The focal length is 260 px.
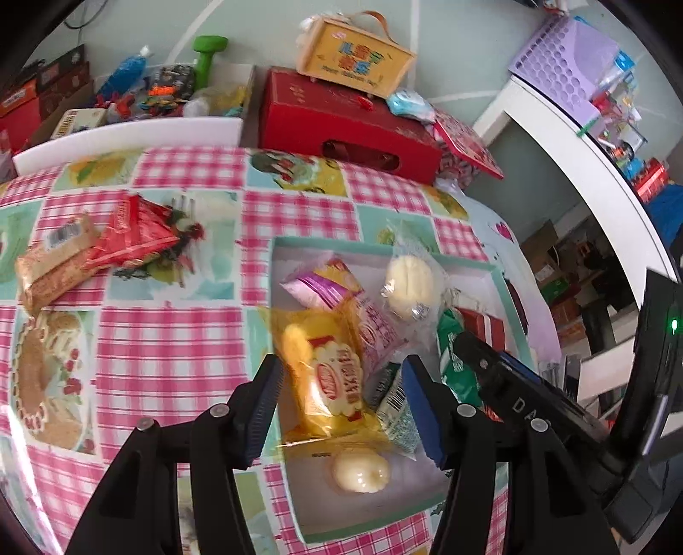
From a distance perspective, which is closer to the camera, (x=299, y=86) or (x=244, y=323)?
(x=244, y=323)

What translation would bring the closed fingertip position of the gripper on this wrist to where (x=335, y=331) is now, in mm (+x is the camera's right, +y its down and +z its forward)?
(-3, -14, 17)

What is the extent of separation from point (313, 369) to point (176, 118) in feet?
1.02

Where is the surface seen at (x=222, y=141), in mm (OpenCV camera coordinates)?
(-143, -185, 255)

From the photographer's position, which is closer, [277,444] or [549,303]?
[277,444]

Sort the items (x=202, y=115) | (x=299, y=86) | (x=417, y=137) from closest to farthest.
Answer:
(x=202, y=115), (x=299, y=86), (x=417, y=137)

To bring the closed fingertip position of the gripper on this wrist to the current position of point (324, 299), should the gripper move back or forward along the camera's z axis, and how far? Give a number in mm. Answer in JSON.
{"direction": "forward", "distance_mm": 49}

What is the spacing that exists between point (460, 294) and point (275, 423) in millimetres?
226

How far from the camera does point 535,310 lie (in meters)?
0.35

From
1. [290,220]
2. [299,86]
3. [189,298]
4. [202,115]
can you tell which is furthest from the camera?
[299,86]

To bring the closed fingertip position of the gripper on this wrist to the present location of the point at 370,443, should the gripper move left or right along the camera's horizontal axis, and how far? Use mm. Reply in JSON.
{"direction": "right", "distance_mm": 21}

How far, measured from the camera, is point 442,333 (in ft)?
0.69

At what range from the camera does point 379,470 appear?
0.445 ft

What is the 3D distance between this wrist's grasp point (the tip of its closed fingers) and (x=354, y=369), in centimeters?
1.4

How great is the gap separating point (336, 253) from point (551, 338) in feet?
1.31

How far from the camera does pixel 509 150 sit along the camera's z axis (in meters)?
0.68

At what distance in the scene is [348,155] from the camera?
1.229 feet

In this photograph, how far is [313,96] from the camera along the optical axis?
1.102ft

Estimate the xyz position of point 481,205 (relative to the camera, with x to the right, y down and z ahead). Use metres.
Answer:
(0.276, -0.172, 0.438)

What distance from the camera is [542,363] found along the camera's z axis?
0.30m

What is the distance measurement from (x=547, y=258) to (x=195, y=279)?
5.278 feet

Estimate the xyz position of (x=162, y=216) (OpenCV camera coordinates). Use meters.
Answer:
(-0.158, -0.069, 0.186)

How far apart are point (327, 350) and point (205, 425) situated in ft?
0.27

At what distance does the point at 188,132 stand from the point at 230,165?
82 millimetres

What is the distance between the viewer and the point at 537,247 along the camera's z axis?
3.916 ft

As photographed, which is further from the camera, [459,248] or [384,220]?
[459,248]

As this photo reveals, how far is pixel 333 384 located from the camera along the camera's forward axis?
131 mm
